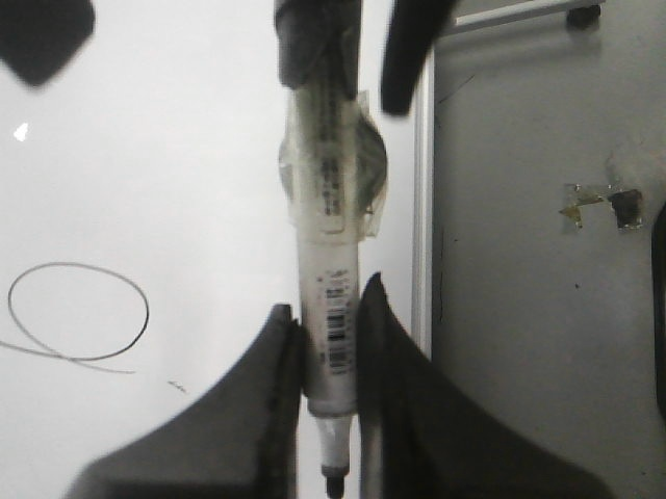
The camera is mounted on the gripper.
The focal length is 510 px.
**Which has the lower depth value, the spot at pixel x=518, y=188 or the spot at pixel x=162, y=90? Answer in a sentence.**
Of the spot at pixel x=518, y=188 and the spot at pixel x=162, y=90, the shallower in depth is the spot at pixel x=162, y=90.

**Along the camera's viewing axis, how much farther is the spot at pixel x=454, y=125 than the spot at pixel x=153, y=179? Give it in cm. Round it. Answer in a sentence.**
With the spot at pixel x=153, y=179 set to zero depth, the spot at pixel x=454, y=125 sits at 80 cm.

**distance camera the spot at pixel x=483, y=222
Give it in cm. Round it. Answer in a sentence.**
The depth at the spot at pixel x=483, y=222 is 103 cm.

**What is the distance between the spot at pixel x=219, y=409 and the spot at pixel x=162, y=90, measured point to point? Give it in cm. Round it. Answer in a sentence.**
The distance from the spot at pixel x=219, y=409 to the spot at pixel x=162, y=90 is 27 cm.

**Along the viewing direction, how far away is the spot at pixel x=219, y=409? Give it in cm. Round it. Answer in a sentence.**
From the lens, the spot at pixel x=219, y=409 is about 8 cm away.

